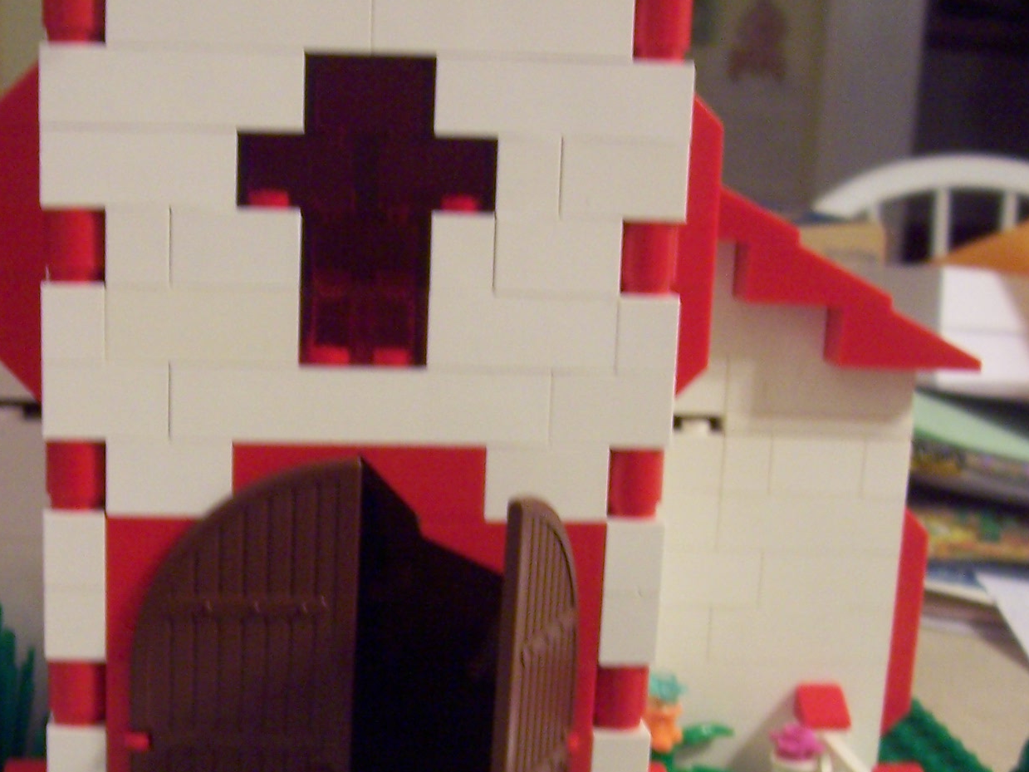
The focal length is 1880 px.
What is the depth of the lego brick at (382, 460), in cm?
24.3
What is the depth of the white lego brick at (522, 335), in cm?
24.0
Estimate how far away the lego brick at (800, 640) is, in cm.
32.1
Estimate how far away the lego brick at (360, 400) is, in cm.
24.1
